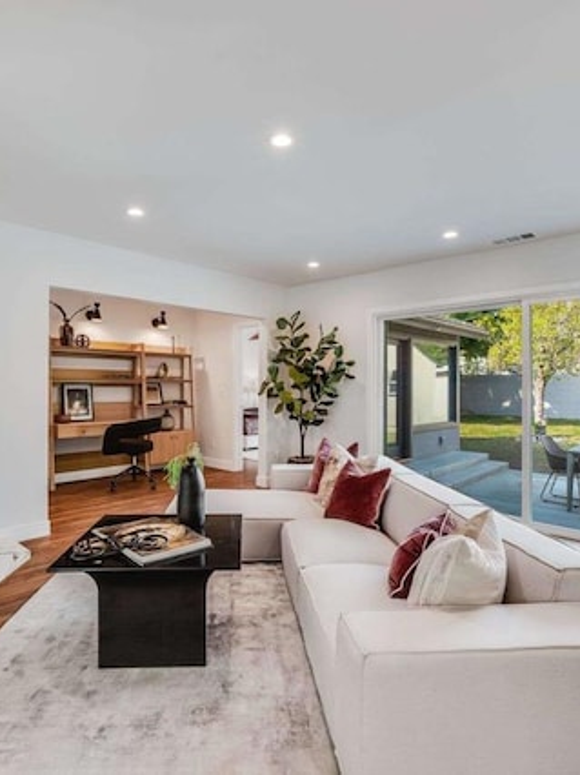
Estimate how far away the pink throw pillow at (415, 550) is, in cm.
186.7
